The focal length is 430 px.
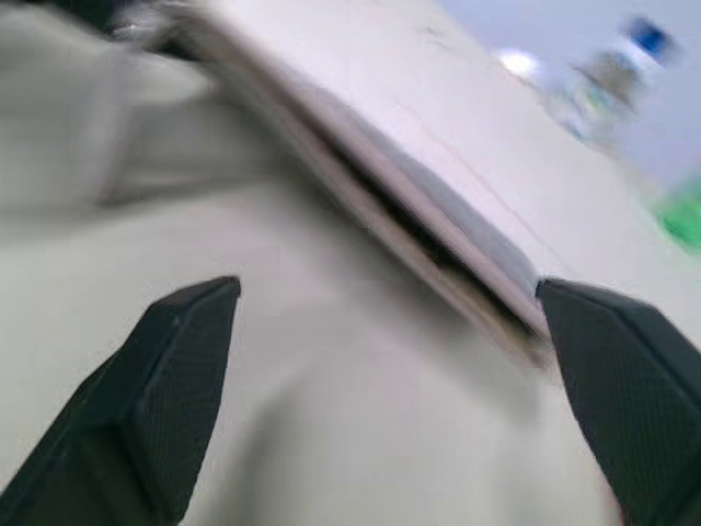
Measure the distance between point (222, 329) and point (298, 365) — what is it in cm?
5.5

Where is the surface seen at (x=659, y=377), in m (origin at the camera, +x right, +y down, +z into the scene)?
(0.045, 0.016, 0.061)

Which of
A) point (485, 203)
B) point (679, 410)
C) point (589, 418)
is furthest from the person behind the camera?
point (485, 203)

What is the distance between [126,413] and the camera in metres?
0.056

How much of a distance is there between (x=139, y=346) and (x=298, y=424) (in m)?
0.070

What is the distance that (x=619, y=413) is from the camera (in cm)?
7.1

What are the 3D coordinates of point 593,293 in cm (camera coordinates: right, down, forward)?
(4.8, 0.6, 8.3)

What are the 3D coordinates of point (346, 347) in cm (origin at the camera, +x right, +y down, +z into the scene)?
(0.0, 3.0, 15.5)

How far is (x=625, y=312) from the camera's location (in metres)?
0.072

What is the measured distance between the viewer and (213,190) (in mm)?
179

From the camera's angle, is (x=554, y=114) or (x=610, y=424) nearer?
(x=610, y=424)

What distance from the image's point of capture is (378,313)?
175 millimetres

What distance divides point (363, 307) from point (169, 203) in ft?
0.277

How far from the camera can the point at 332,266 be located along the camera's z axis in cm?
18.1

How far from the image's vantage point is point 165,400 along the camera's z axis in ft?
0.208

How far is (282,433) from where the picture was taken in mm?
120

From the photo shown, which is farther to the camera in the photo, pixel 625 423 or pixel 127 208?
pixel 127 208

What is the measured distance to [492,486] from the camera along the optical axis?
0.442 ft

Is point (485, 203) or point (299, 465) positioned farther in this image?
point (485, 203)

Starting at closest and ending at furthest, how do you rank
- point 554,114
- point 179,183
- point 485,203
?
1. point 179,183
2. point 485,203
3. point 554,114
